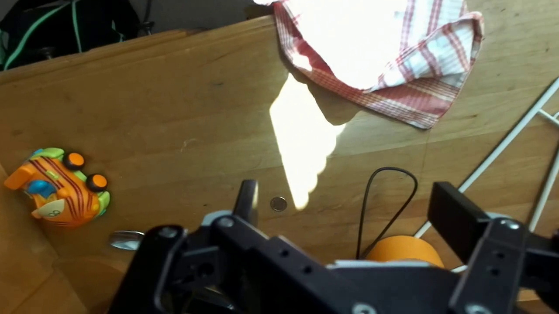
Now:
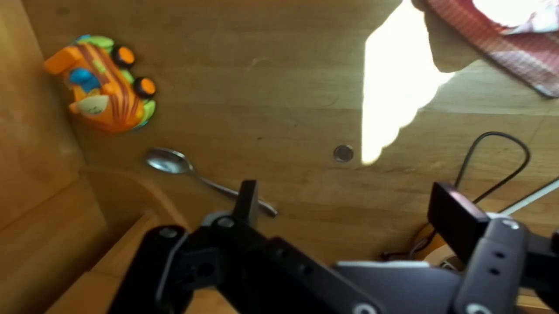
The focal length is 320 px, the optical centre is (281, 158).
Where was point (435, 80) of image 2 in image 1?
[332, 132]
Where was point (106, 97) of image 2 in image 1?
[62, 199]
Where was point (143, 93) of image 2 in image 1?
[96, 187]
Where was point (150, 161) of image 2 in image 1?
[114, 244]
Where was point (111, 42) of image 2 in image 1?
[61, 151]
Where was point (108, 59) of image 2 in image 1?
[60, 166]
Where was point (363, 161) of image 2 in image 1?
[297, 207]
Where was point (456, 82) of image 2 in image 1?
[349, 130]
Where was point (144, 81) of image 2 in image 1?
[95, 177]
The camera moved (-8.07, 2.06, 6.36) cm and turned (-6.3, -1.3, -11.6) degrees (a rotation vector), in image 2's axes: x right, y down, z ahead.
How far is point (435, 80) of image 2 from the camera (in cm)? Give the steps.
Match in image 1: (332, 132)
Lens distortion: small
With the camera's turn undone = (332, 132) rotated by (6.3, 1.3, 11.6) degrees = (348, 108)
Parallax in x = 348 − 435 = -87 px
Pixels from centre = 348 − 281 = 67 px
Depth = (focal length × move right − pixels from centre × move ahead) ÷ parallax = (320 × (-8.07) − 67 × 6.36) ÷ (-87) = (-2582.4 − 426.12) ÷ (-87) = -3008.52 ÷ (-87) = 34.6 cm
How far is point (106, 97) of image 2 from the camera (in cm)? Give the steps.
Match in image 1: (62, 199)
Lens distortion: small
With the camera's turn undone = (62, 199) rotated by (6.3, 1.3, 11.6) degrees = (72, 120)
Parallax in x = 72 − 106 = -34 px
Pixels from centre = 72 − 281 = -209 px
Depth = (focal length × move right − pixels from centre × move ahead) ÷ parallax = (320 × (-8.07) − (-209) × 6.36) ÷ (-34) = (-2582.4 − (-1329.24)) ÷ (-34) = -1253.16 ÷ (-34) = 36.9 cm
